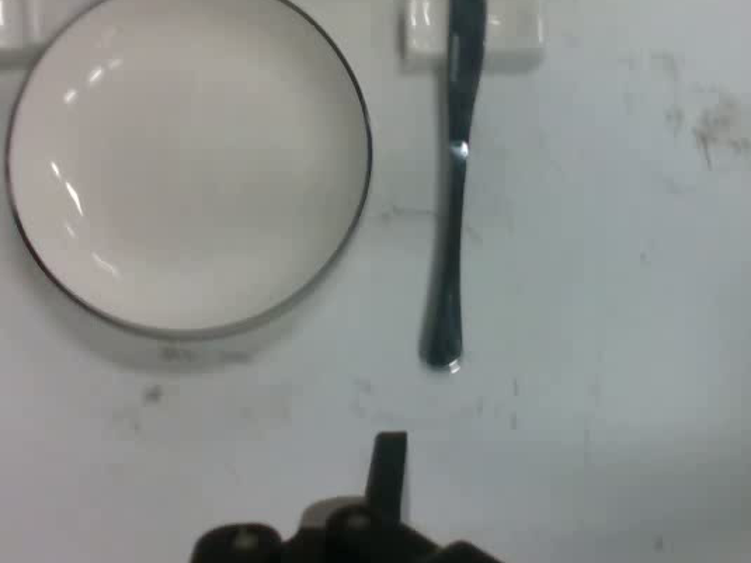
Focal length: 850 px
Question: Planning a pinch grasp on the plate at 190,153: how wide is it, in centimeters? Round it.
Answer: About 18 centimeters

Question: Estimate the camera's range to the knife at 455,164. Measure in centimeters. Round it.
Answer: About 45 centimeters

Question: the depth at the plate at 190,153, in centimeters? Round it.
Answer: About 45 centimeters

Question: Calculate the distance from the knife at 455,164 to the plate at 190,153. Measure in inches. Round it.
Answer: About 5 inches

